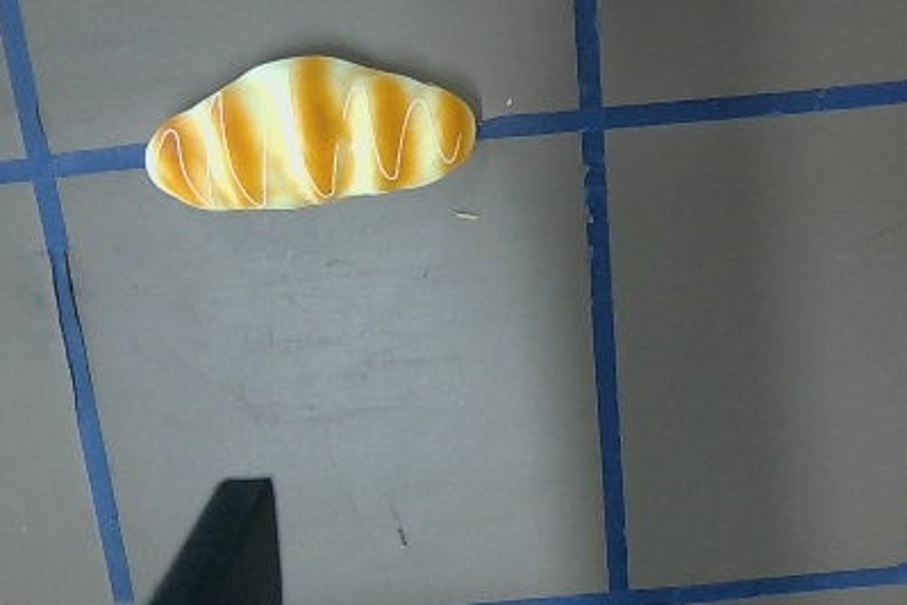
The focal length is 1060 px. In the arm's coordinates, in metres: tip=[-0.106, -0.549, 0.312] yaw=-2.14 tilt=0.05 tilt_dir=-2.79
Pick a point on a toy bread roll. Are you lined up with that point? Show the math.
Toy bread roll: pixel (312, 135)
Spot straight below the gripper: (533, 157)
Offset right in the image ≈ -0.090 m
Offset up in the image ≈ 0.016 m
Image right, in the arm's axes = (cos(yaw), sin(yaw)) = (cos(-2.14), sin(-2.14)) = (-0.539, -0.842)
Image up, in the arm's axes = (-sin(yaw), cos(yaw)) = (0.842, -0.539)
Move = offset right × image right + offset up × image up = -0.090 × (-0.539, -0.842) + 0.016 × (0.842, -0.539) = (0.062, 0.067) m
New position = tip + move = (-0.106, -0.549) + (0.062, 0.067) = (-0.044, -0.482) m
Distance to move = √(0.062² + 0.067²) = 0.091 m
Lined up (within 0.02 m)? 0.091 ≥ 0.02, so no
